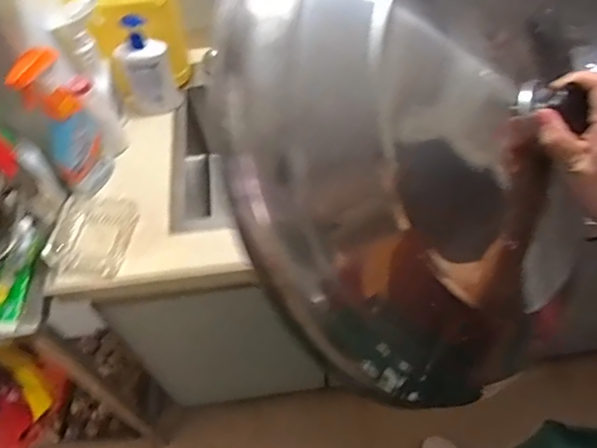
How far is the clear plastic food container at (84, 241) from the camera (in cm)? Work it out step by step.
Edges: (41, 258), (135, 204)
True size: about 18.3 cm
Size in pixels = sqrt((135 - 41)^2 + (258 - 204)^2) = 108 px
Focal length: about 510 px
Distance = focal length * true size / size in pixels = 510 * 18.3 / 108 = 86.4 cm
